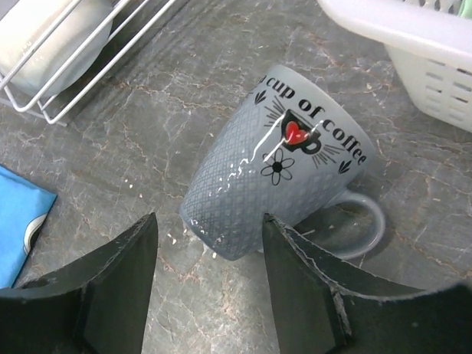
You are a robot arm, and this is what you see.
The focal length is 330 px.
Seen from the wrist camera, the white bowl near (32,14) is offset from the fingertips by 5.3 in to the left.
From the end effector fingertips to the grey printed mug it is 1.9 in.
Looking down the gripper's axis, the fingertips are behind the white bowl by 6.8 in.
